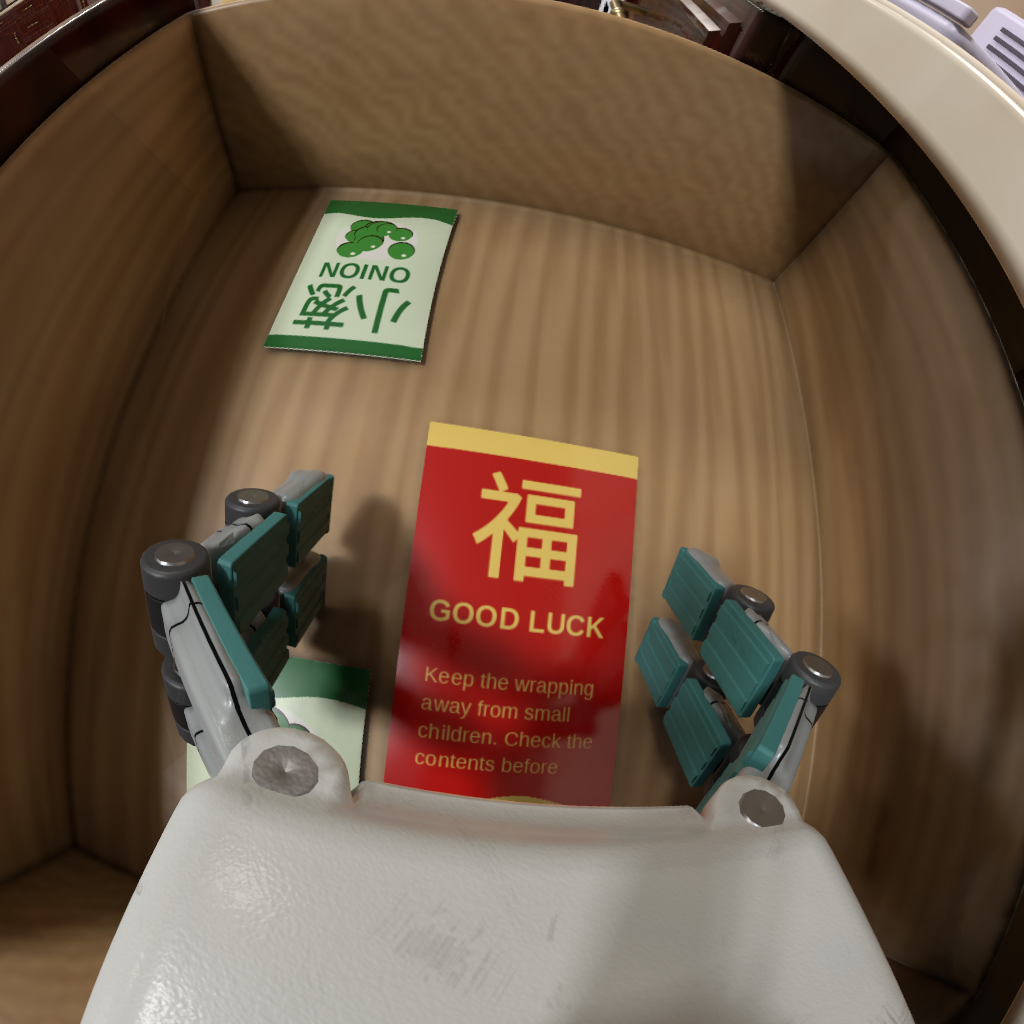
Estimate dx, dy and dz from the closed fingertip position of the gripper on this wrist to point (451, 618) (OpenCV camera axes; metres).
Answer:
(-0.016, 0.014, 0.010)

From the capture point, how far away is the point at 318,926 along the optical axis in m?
0.026

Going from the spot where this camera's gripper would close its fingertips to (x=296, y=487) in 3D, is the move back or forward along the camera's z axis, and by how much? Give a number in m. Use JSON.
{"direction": "back", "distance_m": 0.029}

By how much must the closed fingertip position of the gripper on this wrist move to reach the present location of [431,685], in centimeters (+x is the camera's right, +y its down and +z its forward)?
(-2.3, 3.6, 0.3)

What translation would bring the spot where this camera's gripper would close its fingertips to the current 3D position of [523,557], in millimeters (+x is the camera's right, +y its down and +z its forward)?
(8, -7, 20)

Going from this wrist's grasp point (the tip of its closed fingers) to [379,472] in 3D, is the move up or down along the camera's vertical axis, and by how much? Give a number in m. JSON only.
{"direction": "up", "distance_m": 0.038}

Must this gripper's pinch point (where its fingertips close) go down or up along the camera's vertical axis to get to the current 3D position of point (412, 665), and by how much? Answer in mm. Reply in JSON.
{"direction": "down", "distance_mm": 30}

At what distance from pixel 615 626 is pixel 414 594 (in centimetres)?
7.4

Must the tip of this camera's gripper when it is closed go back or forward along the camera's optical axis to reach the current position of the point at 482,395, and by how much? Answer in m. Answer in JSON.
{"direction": "forward", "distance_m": 0.038}

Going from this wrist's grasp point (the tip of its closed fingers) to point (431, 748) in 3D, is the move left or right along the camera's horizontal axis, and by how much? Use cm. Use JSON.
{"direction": "left", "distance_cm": 2.3}

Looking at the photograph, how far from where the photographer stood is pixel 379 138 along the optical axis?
17.6 centimetres

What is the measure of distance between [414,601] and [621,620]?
2.98 inches

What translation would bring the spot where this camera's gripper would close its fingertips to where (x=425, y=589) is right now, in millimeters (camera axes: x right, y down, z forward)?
(-26, 4, 12)

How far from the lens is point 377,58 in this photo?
0.429 ft

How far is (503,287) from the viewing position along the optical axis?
0.663 feet

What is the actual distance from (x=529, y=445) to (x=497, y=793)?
0.130m

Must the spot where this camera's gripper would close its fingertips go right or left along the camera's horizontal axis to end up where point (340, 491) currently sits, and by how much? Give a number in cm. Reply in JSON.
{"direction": "left", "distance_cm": 5.9}

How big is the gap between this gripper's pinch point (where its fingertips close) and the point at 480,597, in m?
0.017

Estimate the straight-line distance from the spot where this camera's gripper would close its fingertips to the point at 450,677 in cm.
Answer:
3.8

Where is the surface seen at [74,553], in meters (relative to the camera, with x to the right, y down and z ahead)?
(-0.180, 0.017, 0.133)
